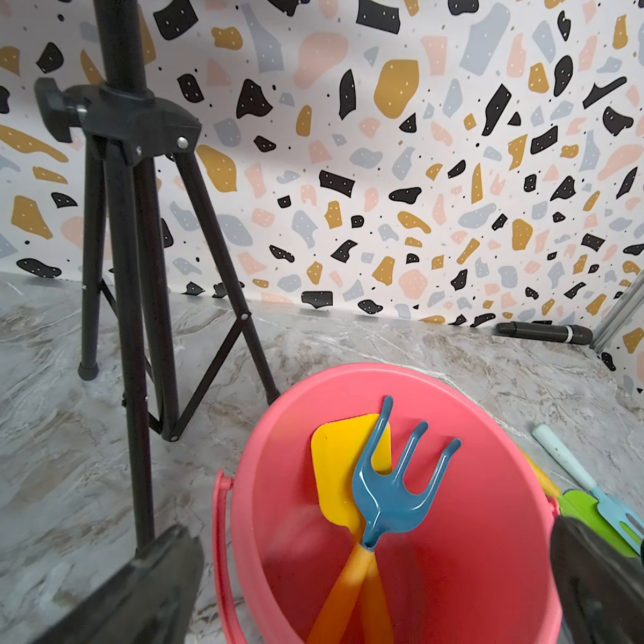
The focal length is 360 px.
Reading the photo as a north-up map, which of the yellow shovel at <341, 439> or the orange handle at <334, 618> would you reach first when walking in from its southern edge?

the orange handle

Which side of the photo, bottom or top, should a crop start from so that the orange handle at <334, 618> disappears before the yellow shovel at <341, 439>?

bottom

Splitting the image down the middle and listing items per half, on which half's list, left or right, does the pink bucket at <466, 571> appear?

right

